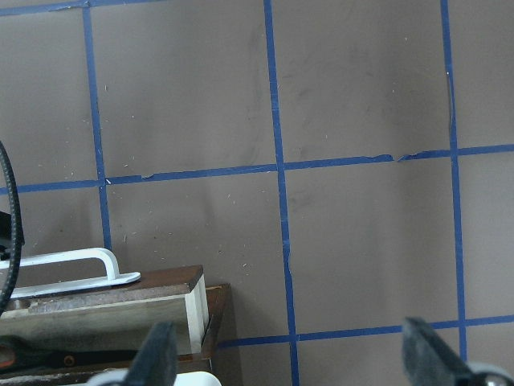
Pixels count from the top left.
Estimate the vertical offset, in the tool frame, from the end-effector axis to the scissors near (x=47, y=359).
Down by 11.5 centimeters.
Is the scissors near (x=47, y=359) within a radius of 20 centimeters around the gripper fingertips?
No.
